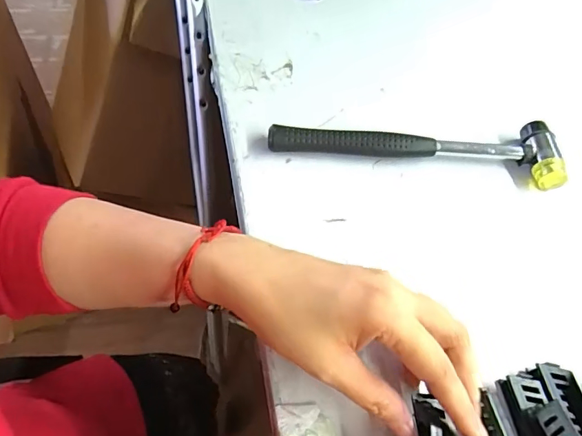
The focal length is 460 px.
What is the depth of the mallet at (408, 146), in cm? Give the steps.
Edges: (270, 150), (559, 150)
Physical span ≈ 23.8 cm
Span in pixels = 559 − 270 = 289 px
Distance = focal length × physical span ÷ span in pixels = 460 × 23.8 ÷ 289 = 37.9 cm
